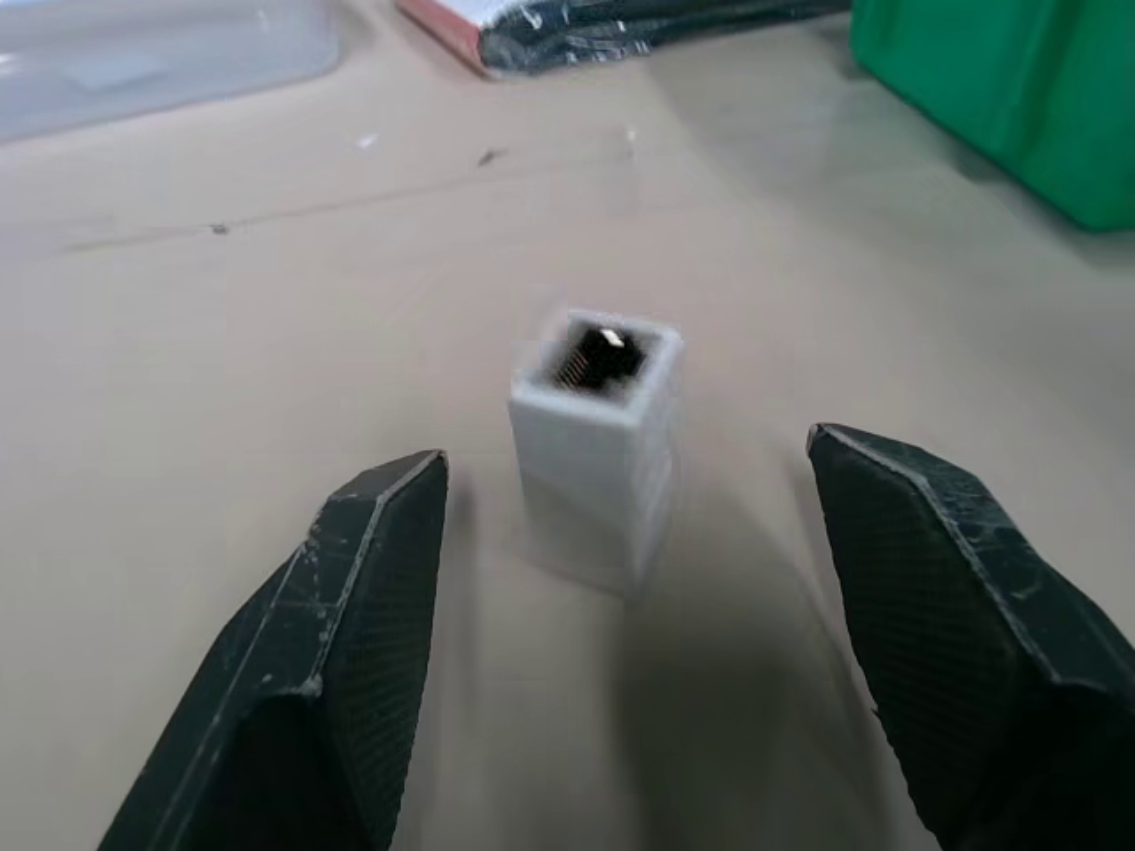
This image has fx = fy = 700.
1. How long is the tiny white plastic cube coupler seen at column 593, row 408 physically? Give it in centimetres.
4.0cm
